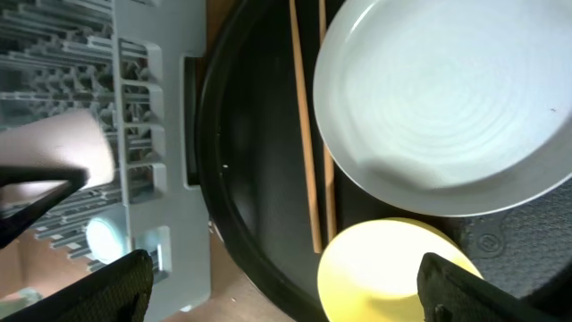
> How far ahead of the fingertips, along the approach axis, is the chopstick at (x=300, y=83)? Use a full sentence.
The chopstick at (x=300, y=83) lies ahead of the gripper tips, along the gripper axis, by 20.4 cm.
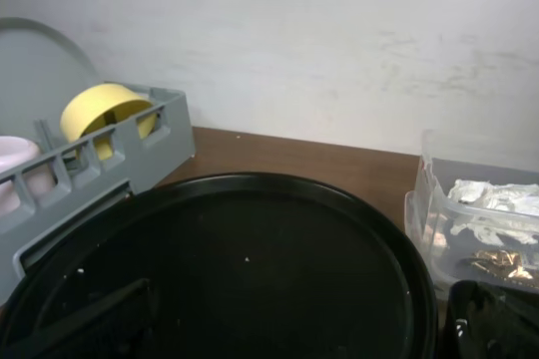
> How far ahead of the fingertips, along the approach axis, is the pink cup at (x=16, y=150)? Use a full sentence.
The pink cup at (x=16, y=150) lies ahead of the gripper tips, along the gripper axis, by 21.5 cm.
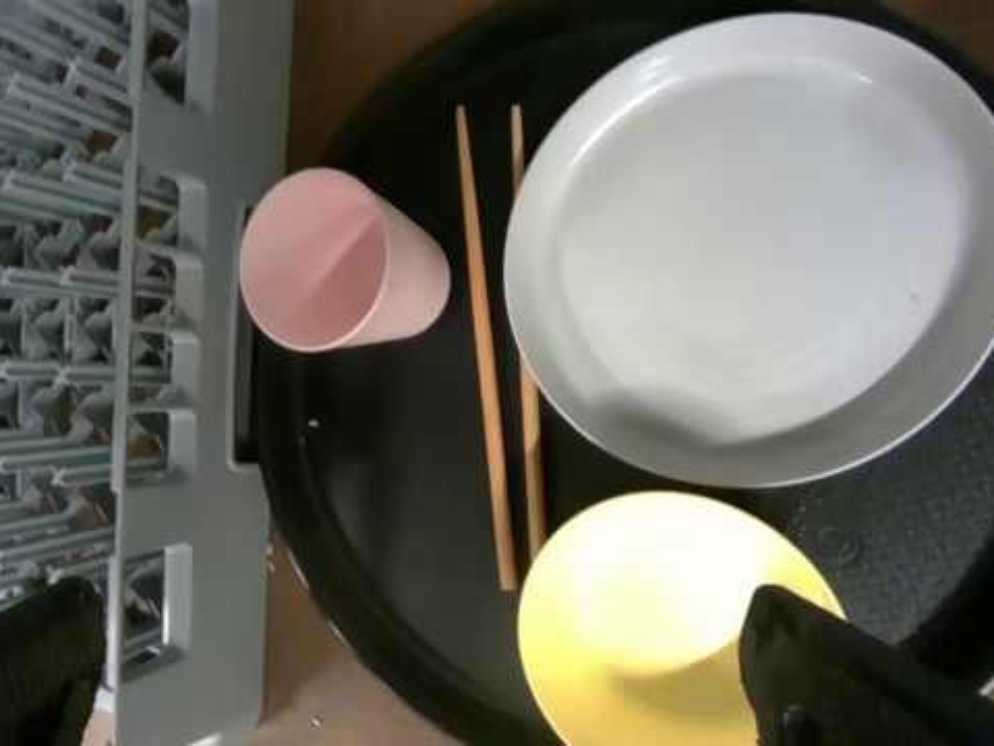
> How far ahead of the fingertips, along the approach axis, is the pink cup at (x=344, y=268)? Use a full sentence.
The pink cup at (x=344, y=268) lies ahead of the gripper tips, along the gripper axis, by 22.9 cm.
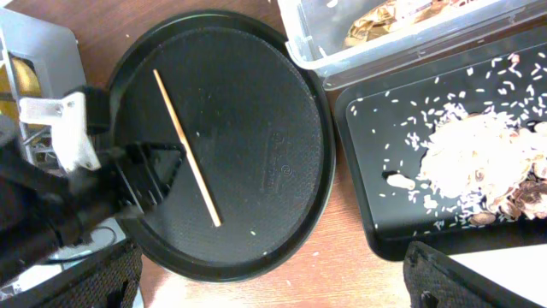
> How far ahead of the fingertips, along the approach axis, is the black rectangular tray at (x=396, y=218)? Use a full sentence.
The black rectangular tray at (x=396, y=218) lies ahead of the gripper tips, along the gripper axis, by 18.6 cm.
